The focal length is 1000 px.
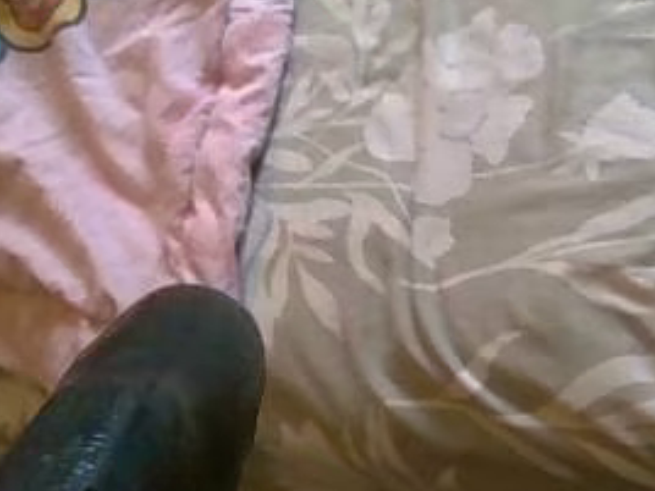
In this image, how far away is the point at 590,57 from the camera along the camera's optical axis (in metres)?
0.489

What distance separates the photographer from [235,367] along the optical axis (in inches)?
3.75

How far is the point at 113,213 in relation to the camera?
603 mm

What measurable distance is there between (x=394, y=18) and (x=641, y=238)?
0.752ft

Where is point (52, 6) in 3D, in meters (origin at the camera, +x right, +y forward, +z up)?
(-0.177, 0.677, 0.155)

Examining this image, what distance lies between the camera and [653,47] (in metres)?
0.470

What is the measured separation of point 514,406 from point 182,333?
0.370m

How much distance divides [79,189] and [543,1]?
297 mm

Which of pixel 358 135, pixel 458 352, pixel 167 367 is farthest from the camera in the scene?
pixel 358 135

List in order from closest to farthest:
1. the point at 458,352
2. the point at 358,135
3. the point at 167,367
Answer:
the point at 167,367 → the point at 458,352 → the point at 358,135

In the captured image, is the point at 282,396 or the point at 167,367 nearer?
the point at 167,367

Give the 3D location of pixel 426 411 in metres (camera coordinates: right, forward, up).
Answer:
(0.047, 0.469, -0.081)

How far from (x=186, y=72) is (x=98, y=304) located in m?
0.154

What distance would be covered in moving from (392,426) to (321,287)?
8.3 cm

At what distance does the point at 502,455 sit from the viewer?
454mm

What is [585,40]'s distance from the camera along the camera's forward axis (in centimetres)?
49.6

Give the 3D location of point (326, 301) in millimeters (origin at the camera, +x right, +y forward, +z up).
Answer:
(-1, 512, -30)

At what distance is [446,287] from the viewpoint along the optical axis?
1.546 ft

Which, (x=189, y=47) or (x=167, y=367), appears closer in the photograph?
(x=167, y=367)

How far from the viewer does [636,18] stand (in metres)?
0.485

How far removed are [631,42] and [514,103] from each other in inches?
2.61

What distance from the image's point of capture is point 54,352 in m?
0.593
